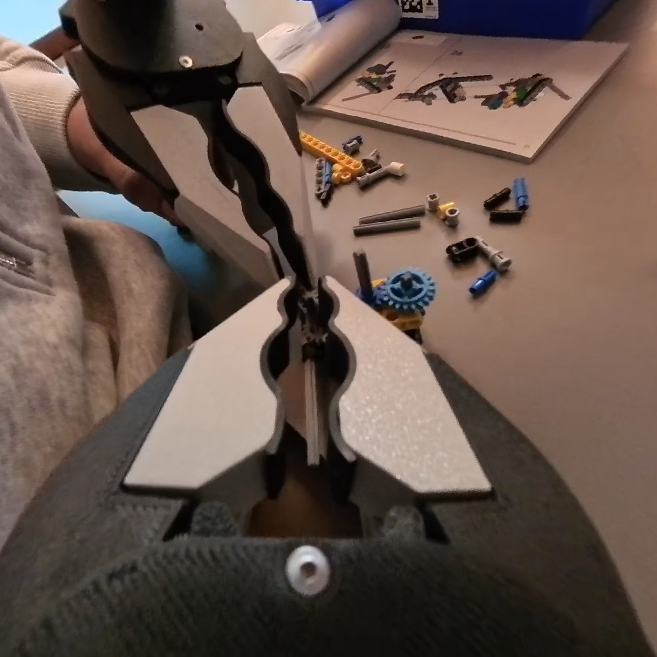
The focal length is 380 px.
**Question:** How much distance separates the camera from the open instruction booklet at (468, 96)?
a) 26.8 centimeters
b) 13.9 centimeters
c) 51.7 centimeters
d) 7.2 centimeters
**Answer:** a

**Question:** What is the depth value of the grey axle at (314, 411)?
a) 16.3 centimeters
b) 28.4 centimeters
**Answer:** a

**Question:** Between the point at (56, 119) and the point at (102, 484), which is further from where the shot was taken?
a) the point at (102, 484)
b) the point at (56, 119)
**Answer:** b

